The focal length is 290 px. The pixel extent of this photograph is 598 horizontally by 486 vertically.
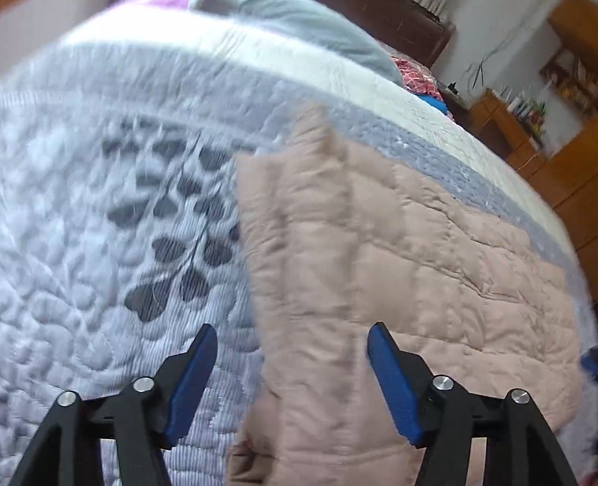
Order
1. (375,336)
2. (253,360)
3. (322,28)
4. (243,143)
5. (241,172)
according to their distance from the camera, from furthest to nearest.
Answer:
(322,28), (243,143), (241,172), (253,360), (375,336)

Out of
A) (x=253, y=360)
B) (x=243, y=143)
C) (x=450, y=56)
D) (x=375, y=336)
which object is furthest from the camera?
(x=450, y=56)

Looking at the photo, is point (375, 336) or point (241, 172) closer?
point (375, 336)

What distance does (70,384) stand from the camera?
101 millimetres

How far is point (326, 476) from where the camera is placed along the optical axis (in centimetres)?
9.8

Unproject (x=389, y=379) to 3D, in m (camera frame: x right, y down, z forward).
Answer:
(0.032, 0.048, 0.090)

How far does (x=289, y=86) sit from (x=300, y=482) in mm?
374

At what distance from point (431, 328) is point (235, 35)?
47.5 centimetres

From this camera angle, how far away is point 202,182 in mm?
197

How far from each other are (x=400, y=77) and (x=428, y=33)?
182.1 centimetres

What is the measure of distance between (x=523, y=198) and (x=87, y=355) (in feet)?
2.56

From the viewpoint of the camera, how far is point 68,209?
5.70 inches

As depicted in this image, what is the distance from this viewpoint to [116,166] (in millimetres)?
174

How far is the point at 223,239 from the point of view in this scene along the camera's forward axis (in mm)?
181

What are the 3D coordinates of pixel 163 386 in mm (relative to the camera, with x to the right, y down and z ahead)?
(-40, 43, 71)

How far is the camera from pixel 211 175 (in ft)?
0.66

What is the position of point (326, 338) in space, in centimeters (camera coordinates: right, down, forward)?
(1.3, 4.6, 13.2)

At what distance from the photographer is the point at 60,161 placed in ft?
0.51

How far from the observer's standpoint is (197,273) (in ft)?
0.54

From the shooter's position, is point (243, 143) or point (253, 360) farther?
point (243, 143)

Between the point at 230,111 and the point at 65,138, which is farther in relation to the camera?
the point at 230,111

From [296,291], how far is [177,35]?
404mm

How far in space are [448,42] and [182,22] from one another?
2641mm
